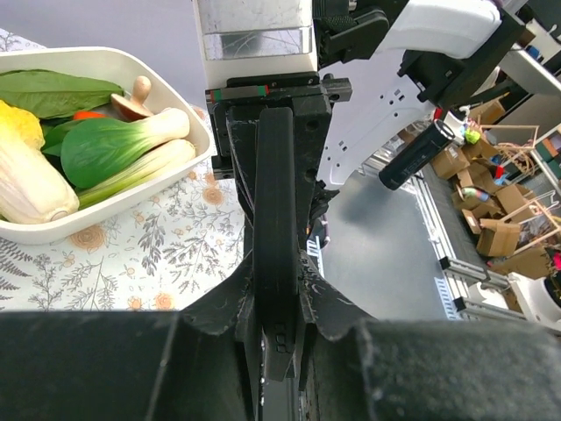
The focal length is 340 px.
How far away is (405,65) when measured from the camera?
45.4cm

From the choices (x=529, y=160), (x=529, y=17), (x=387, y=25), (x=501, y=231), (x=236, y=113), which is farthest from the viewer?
(x=529, y=160)

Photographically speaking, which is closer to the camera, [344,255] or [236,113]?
[236,113]

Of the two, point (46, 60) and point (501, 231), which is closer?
point (46, 60)

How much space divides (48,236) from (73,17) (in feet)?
1.62

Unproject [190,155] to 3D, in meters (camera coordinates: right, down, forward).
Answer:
(-0.157, -0.100, 0.589)

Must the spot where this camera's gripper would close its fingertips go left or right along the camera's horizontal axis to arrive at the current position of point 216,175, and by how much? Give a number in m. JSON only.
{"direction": "left", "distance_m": 0.047}

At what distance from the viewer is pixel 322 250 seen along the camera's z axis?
2.241 ft

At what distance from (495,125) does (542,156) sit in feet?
2.24

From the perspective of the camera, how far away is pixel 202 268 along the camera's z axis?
53.0 centimetres

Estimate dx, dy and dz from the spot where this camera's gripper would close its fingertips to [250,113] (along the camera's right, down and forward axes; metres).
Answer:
(-0.014, -0.070, 0.024)

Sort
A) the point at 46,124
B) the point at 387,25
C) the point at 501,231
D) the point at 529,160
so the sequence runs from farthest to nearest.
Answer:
1. the point at 529,160
2. the point at 501,231
3. the point at 46,124
4. the point at 387,25

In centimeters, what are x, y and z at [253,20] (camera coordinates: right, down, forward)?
(-1.0, -7.0, 12.3)

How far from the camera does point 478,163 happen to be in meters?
3.31

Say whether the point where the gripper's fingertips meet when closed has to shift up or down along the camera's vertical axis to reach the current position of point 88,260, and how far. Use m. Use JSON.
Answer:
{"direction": "down", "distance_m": 0.044}

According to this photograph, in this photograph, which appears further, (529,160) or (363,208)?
(529,160)

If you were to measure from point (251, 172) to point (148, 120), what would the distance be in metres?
0.42

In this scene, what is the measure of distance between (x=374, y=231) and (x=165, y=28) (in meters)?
0.63

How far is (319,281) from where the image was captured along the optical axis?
106mm

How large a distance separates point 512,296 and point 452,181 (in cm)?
267.5

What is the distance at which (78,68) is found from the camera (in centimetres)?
55.8

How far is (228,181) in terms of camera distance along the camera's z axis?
666 mm

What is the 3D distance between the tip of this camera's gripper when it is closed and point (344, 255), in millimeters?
577

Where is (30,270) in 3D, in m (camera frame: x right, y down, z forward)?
(-0.306, 0.069, 0.412)

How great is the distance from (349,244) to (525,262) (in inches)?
91.67

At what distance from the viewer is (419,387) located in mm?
30

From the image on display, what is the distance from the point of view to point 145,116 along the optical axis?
585mm
